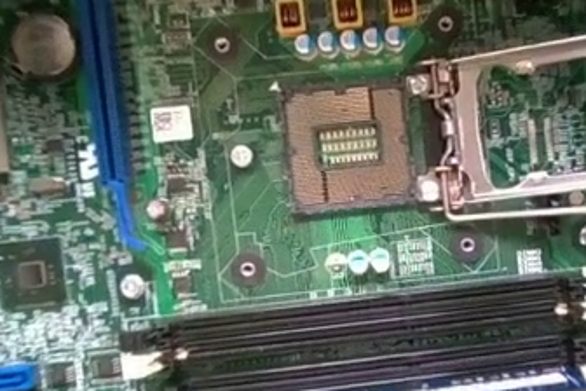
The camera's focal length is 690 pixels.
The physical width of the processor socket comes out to 4cm.
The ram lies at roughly 23cm from the camera.
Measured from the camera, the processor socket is 23cm away.
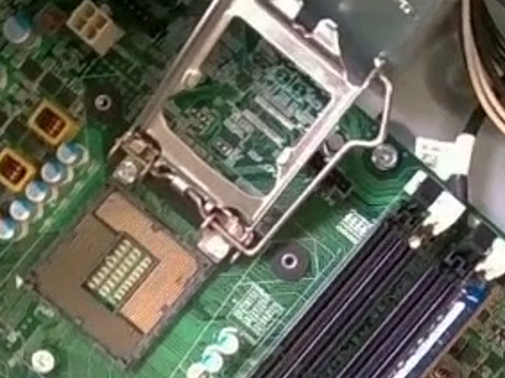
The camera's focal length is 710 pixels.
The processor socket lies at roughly 22cm from the camera.
